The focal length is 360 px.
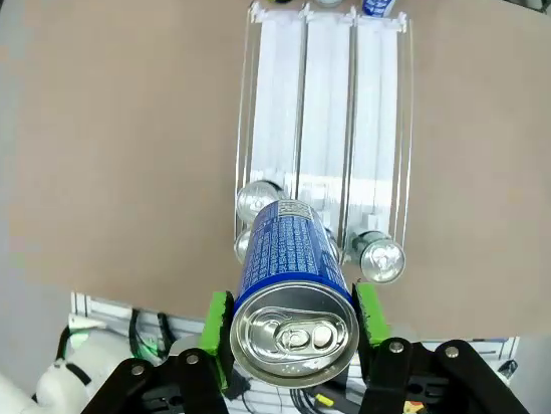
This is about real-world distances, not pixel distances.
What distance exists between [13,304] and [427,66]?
2.213 m

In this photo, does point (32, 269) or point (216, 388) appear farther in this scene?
point (32, 269)

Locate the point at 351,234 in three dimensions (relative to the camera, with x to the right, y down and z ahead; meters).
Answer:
(0.113, 0.041, 0.531)

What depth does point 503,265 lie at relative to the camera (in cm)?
52.1

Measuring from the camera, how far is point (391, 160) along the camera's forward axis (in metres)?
0.523

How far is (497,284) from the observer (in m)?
0.524

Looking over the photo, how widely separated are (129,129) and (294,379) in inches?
21.34

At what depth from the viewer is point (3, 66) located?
1.552 meters

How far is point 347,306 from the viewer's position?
12.2 centimetres

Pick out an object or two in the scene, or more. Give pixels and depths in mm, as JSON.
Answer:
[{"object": "can", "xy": [291, 295], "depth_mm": 124}]

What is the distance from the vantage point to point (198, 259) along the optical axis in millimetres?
568

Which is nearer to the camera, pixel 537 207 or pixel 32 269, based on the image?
pixel 537 207

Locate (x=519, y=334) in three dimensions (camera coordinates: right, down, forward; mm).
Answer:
(442, 228, 524)

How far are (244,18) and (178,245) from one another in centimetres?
38.4

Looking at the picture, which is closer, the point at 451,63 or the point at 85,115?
the point at 451,63

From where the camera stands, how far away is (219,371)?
0.109m

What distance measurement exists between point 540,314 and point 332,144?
1.614ft

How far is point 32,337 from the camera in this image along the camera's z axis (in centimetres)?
164.3
